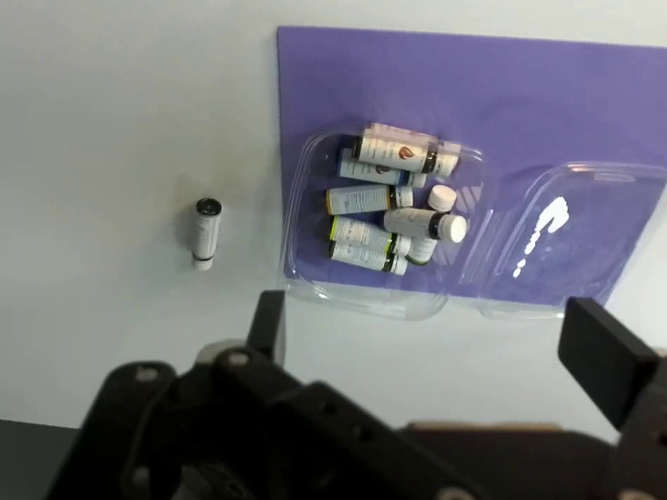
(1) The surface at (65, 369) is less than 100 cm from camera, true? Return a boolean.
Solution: true
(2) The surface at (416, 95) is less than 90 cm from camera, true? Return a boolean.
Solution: true
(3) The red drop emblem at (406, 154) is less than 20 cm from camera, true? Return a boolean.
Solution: false
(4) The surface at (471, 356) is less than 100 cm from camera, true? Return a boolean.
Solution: true
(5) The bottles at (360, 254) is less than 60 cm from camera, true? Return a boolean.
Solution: true
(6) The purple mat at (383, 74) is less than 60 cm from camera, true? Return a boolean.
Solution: true
